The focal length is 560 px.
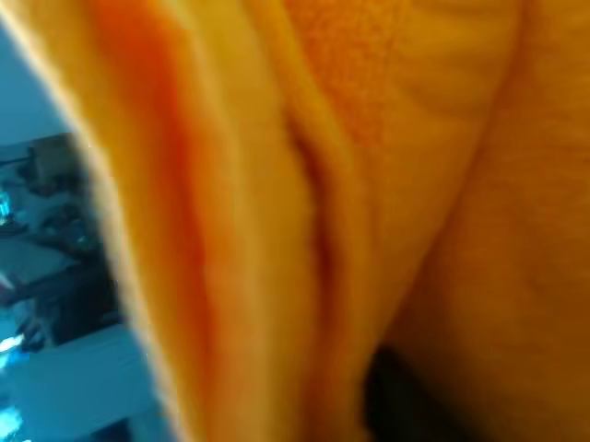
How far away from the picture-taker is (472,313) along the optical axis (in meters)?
0.096

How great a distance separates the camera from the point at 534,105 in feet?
0.299

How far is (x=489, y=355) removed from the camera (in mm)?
96

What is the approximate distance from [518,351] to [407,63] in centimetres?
5.0

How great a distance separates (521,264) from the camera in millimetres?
94

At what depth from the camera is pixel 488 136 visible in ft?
0.314

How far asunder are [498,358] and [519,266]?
16mm

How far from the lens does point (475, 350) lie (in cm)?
9.7

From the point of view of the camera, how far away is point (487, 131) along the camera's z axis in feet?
0.314

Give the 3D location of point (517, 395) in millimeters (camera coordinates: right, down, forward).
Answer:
(38, 30, 97)

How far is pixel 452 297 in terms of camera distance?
98 mm

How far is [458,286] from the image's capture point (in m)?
0.097

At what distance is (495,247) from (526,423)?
0.030 metres

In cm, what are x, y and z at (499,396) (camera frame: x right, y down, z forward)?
(3.5, 3.0, 9.7)

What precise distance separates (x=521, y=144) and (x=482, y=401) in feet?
0.146

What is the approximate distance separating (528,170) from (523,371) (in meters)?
0.033

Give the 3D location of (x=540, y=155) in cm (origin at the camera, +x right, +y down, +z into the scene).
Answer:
(3.9, -1.1, 9.1)
